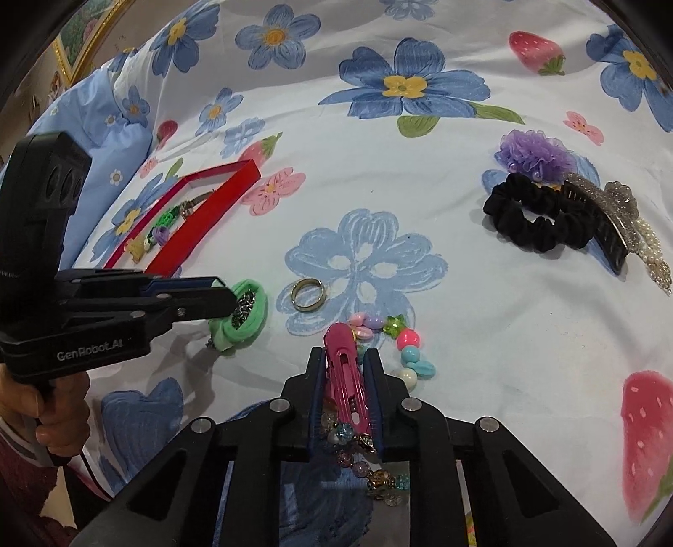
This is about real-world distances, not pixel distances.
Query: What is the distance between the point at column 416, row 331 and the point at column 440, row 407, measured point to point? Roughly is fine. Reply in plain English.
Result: Around 4cm.
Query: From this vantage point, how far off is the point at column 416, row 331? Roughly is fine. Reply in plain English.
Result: Around 13cm.
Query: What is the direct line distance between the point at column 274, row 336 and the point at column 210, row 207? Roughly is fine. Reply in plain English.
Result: 18cm
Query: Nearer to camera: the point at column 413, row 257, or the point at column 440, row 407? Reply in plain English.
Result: Closer: the point at column 440, row 407
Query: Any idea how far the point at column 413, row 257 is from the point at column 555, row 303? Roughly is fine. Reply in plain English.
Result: It's about 10cm.
